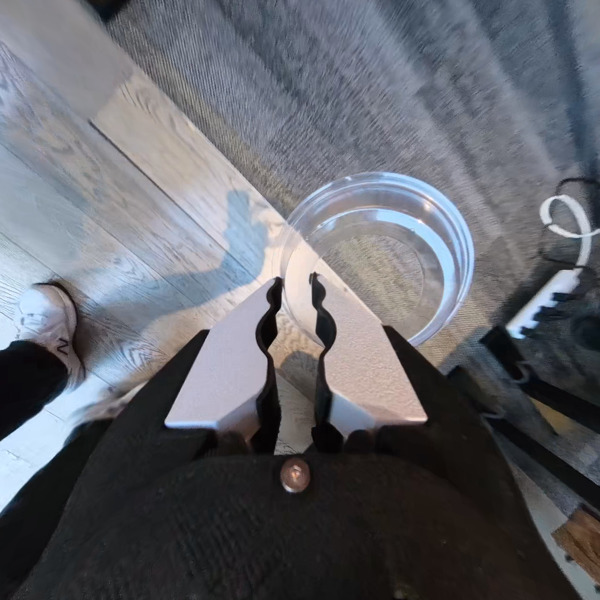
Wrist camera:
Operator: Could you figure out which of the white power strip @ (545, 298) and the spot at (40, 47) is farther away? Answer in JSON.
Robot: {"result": "white power strip @ (545, 298)"}
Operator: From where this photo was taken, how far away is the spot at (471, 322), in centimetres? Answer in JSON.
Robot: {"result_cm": 85.0}
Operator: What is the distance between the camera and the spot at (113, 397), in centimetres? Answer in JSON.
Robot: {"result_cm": 71.7}
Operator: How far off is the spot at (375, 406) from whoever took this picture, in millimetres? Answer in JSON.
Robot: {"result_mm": 67}
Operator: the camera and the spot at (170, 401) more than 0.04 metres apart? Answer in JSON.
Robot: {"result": true}
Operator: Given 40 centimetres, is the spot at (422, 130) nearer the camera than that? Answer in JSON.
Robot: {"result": false}
